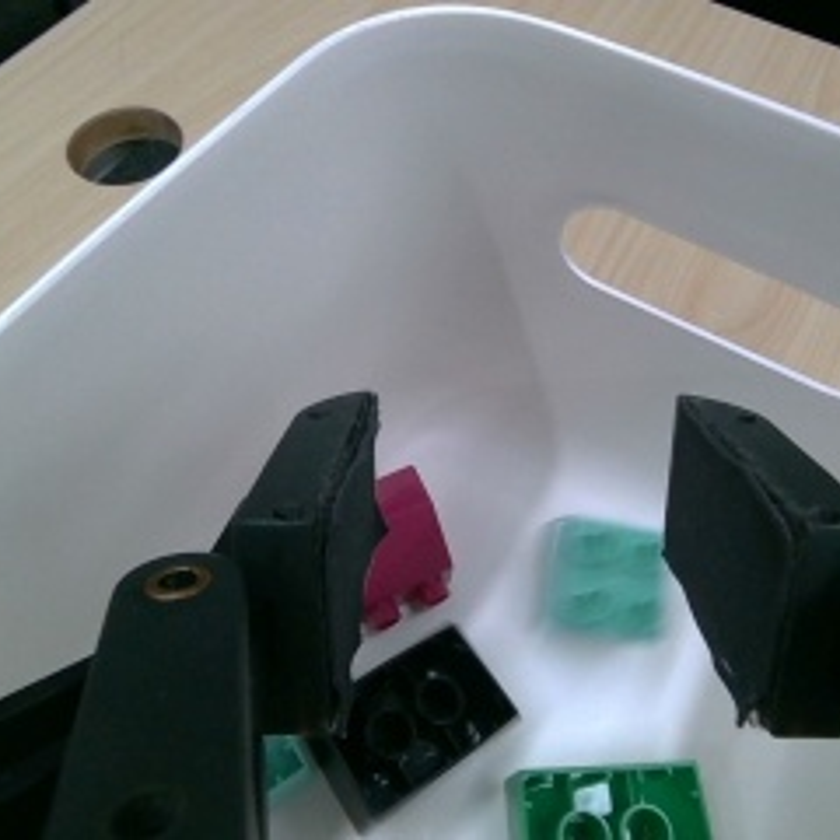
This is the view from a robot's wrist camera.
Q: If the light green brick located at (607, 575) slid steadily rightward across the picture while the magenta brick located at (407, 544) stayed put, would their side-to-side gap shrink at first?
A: no
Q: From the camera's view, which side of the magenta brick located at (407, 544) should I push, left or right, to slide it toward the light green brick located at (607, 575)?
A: left
